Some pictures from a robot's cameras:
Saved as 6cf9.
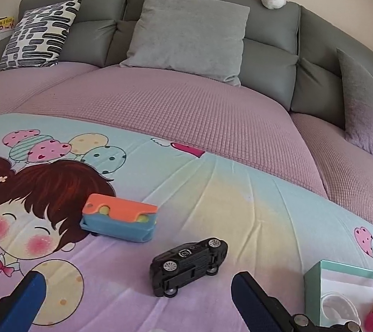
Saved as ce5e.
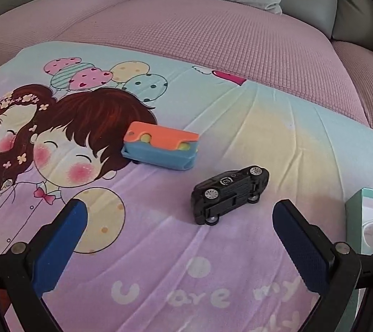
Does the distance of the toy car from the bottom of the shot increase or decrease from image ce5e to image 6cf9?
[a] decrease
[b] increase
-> a
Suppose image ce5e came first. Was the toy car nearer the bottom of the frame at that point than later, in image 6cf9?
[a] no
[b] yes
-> a
